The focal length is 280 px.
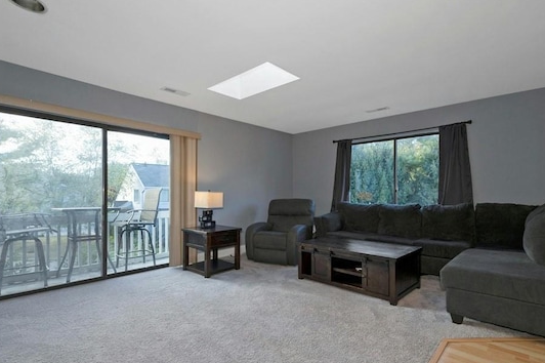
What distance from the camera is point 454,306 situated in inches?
92.4

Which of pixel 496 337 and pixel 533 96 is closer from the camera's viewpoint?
pixel 496 337

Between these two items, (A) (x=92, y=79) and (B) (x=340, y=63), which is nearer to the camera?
(B) (x=340, y=63)

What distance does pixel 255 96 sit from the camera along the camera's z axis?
3.87m

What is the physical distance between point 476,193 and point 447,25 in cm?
280

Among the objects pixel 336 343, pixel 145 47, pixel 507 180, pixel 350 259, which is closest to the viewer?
pixel 336 343

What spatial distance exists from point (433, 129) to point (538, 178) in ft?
4.82

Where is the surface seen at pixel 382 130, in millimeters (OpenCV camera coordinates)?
(1941, -883, 4984)

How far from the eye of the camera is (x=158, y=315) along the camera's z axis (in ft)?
8.48

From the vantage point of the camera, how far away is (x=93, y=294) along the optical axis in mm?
3121

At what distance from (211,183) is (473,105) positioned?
13.6 ft

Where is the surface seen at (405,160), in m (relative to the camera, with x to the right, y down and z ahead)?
(2.24, -0.35, 4.75)

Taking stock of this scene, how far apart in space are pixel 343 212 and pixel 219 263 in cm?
228

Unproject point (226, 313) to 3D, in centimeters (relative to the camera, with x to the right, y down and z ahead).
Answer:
(-42, 123, 260)

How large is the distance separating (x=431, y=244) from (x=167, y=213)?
3.83m

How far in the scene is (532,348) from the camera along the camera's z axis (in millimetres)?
1957

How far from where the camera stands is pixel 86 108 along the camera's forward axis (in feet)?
11.6

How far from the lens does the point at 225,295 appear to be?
3.06 metres

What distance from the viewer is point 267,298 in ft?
9.66

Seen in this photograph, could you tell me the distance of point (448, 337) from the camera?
6.94 ft

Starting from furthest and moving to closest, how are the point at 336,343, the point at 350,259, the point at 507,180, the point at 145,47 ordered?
the point at 507,180
the point at 350,259
the point at 145,47
the point at 336,343

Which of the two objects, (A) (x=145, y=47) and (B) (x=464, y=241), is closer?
(A) (x=145, y=47)

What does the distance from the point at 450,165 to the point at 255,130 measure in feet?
11.0
